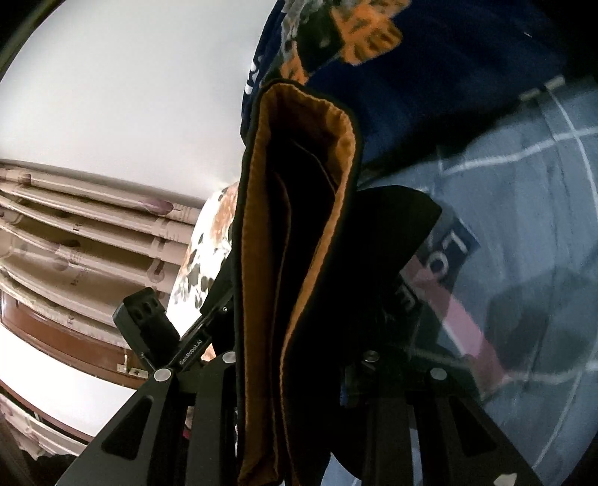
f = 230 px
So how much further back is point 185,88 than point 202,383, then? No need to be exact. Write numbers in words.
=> ten inches
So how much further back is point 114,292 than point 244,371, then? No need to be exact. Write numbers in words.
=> twenty-six inches
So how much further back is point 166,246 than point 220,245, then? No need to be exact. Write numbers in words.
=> eleven inches
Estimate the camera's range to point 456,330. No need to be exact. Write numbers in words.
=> four inches
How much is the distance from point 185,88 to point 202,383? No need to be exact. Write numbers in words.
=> nineteen inches
